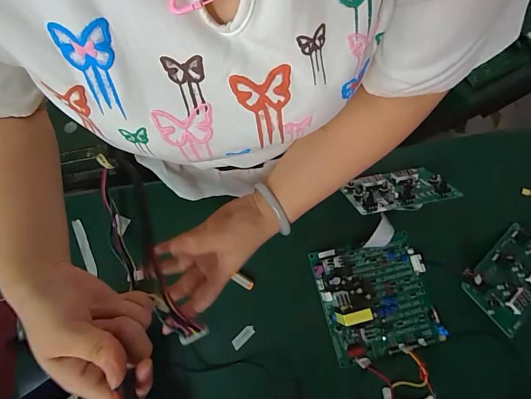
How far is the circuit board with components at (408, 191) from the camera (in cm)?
54.3
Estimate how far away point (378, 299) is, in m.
0.491
